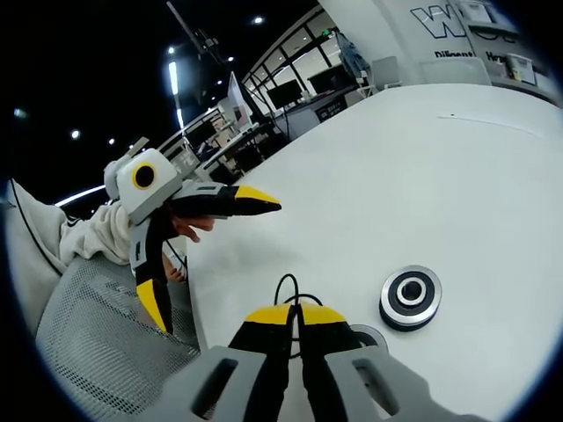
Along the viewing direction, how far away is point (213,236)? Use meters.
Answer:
0.339 meters
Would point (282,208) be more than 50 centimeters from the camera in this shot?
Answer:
No
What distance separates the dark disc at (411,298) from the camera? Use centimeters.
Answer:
8.7 centimeters
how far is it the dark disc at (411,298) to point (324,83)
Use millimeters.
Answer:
3558 millimeters
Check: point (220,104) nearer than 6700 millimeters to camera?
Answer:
Yes
